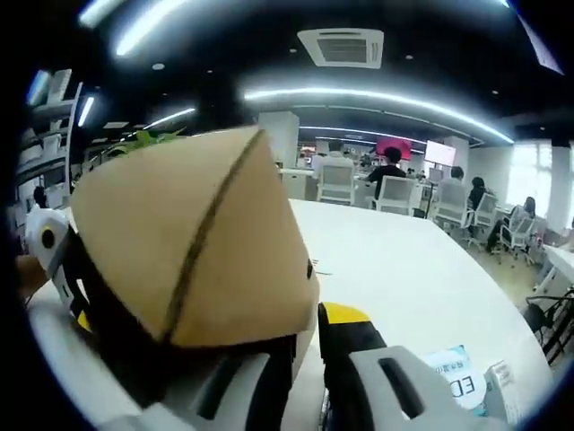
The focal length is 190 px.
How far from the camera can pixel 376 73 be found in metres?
2.131

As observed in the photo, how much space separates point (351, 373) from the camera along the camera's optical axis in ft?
0.150

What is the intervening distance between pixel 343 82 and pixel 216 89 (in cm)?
247.3

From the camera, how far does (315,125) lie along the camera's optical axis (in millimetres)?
4397

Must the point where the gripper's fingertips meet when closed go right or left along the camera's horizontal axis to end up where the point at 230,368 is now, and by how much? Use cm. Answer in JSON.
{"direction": "left", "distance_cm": 3.5}

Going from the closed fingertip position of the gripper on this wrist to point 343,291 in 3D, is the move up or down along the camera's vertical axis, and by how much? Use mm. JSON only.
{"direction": "down", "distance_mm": 64}

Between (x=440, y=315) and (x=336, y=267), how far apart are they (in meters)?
0.224

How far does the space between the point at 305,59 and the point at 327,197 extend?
7.123 ft

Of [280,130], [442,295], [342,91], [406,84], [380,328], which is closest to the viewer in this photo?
[380,328]

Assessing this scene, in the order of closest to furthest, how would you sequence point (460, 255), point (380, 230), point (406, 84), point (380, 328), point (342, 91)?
point (380, 328) → point (460, 255) → point (380, 230) → point (406, 84) → point (342, 91)

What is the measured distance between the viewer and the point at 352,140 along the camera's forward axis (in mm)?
4281

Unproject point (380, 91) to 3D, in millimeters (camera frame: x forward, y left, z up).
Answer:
(2644, -1449, 2332)

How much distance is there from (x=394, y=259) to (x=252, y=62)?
326.4 cm

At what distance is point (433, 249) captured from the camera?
1.508 ft

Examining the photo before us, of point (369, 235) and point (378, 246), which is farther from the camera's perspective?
point (369, 235)

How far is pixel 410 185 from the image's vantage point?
1978 mm

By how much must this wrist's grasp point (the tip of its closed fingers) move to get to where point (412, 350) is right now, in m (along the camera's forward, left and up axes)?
(0.034, -0.127, -0.110)

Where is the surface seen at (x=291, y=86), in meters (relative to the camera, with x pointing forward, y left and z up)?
(2.953, 0.198, 2.516)

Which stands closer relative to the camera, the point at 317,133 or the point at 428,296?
the point at 428,296

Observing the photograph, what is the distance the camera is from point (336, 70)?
2.290 meters

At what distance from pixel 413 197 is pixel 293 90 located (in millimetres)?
2923

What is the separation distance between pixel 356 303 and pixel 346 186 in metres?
2.319

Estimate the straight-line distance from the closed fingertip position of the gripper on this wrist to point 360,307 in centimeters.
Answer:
16.5

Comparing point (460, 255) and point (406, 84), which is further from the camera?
point (406, 84)

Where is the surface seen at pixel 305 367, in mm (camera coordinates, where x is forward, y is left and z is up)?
(154, -4, -158)

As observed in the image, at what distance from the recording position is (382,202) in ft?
6.907

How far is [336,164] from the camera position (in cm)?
235.4
